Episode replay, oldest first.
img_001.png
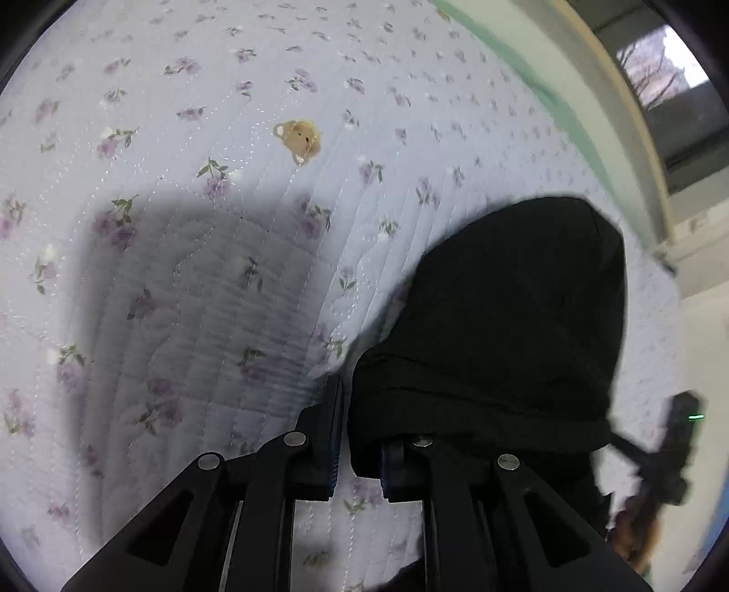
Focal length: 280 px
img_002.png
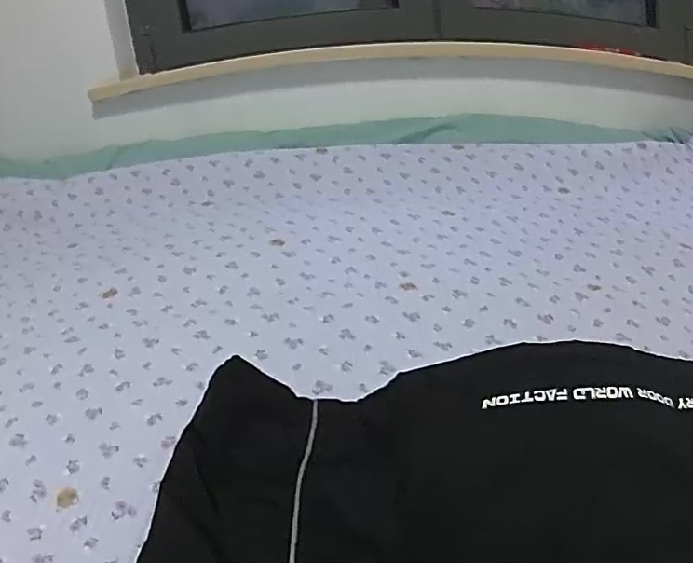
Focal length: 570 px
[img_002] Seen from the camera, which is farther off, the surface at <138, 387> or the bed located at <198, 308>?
The bed located at <198, 308> is more distant.
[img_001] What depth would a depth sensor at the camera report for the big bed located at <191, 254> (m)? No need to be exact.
About 0.08 m from the camera.
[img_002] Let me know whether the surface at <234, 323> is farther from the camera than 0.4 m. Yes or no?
Yes
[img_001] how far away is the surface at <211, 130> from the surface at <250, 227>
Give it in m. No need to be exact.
I get 0.04 m.
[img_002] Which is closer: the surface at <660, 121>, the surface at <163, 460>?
The surface at <163, 460>.
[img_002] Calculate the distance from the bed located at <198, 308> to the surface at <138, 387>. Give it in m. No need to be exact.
That's roughly 0.15 m.
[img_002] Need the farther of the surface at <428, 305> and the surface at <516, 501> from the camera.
The surface at <428, 305> is more distant.
